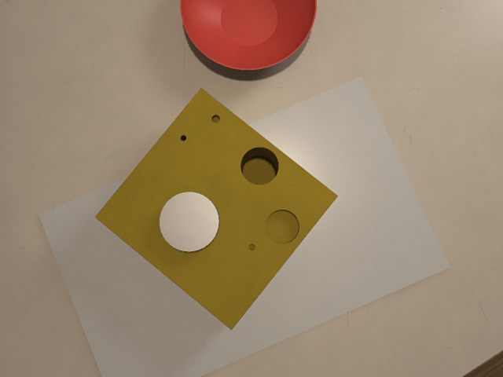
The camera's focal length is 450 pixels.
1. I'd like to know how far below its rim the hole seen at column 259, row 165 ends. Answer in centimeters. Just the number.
5
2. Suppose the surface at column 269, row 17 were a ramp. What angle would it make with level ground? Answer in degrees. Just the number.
0
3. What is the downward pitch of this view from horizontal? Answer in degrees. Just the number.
86
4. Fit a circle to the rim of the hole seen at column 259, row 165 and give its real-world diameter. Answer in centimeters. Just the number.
4
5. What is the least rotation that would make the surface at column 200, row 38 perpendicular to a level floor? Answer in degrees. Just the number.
46
